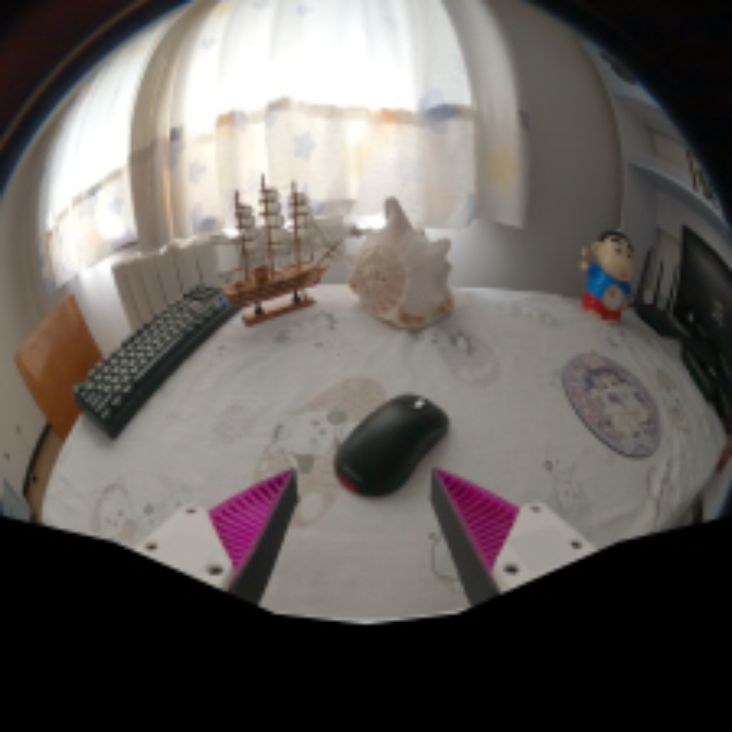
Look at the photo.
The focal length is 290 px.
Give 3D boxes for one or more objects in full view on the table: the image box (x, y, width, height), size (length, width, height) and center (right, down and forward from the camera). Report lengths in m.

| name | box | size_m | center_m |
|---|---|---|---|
| black computer mouse | [333, 395, 115, 102] | [0.109, 0.062, 0.030] | [0.023, 0.072, 0.254] |

